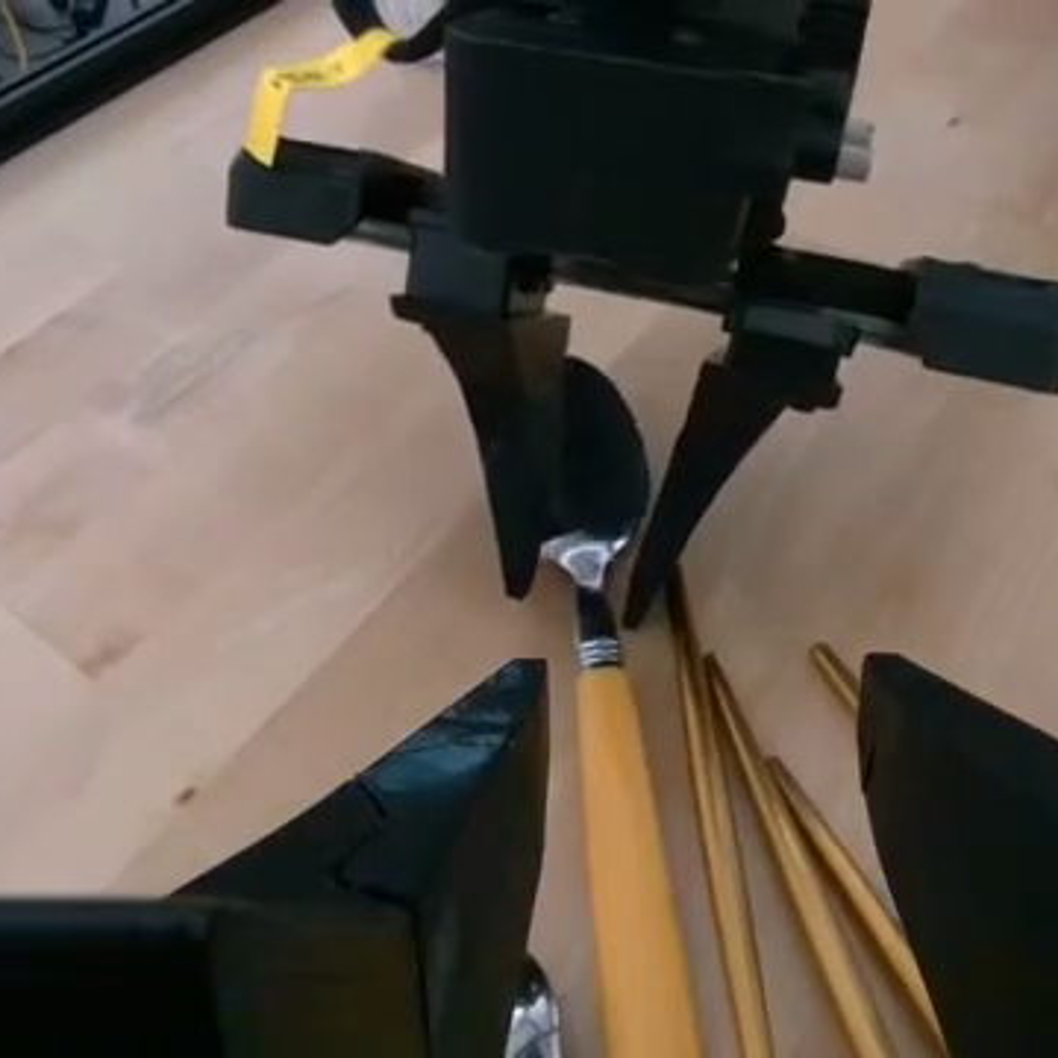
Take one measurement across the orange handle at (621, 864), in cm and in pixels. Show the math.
Physical size ≈ 1.6 cm
Opposite edges: (590, 868), (666, 860)
Size in the image = sqrt((666 - 590)^2 + (868 - 860)^2) = 76 px
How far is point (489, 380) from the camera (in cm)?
21.7
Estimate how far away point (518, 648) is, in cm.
24.0
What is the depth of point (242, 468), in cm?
28.6
